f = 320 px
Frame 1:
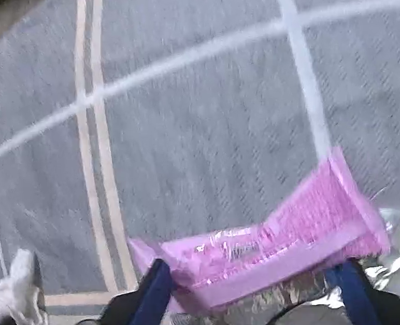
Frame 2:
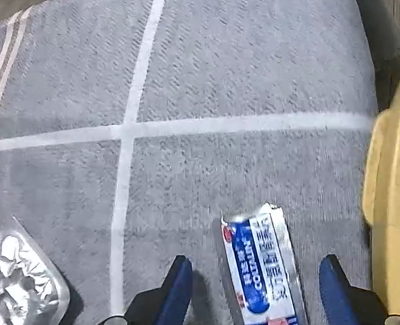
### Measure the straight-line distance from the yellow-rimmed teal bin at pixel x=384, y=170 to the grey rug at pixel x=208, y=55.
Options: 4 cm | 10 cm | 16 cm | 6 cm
10 cm

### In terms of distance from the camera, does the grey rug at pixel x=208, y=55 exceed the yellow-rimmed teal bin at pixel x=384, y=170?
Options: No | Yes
Yes

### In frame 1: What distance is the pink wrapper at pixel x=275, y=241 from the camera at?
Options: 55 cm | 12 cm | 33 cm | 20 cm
12 cm

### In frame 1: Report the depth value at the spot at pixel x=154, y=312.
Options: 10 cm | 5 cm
10 cm

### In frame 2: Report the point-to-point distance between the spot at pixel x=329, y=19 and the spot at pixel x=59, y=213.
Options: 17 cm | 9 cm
17 cm

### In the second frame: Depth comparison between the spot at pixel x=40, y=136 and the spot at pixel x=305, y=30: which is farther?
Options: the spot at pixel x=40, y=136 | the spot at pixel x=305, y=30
the spot at pixel x=40, y=136

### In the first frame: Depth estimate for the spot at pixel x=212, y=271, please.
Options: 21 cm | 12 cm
12 cm

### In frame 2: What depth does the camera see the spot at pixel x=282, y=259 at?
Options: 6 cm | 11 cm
11 cm

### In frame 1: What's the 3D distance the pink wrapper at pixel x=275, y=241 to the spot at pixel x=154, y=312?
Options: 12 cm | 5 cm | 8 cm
5 cm

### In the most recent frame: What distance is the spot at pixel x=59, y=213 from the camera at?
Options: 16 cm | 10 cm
16 cm

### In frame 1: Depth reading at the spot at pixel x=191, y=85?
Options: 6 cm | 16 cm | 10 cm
16 cm

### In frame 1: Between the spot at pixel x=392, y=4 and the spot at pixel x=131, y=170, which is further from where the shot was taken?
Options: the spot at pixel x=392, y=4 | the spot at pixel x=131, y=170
the spot at pixel x=131, y=170

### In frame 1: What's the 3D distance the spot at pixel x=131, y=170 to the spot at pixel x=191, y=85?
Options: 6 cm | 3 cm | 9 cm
6 cm

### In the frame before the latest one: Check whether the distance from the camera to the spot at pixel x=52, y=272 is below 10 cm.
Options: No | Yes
No

